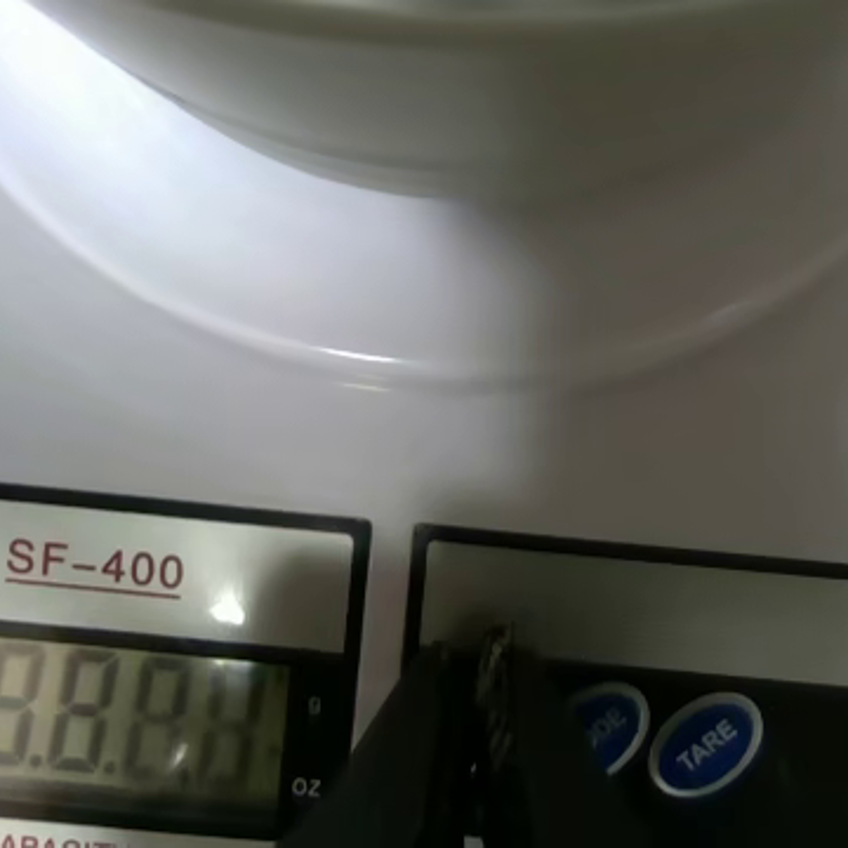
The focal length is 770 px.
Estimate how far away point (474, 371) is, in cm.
9.5
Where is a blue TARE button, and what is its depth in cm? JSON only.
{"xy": [710, 738], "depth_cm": 9.6}
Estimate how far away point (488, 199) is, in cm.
9.9
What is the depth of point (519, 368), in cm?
9.5
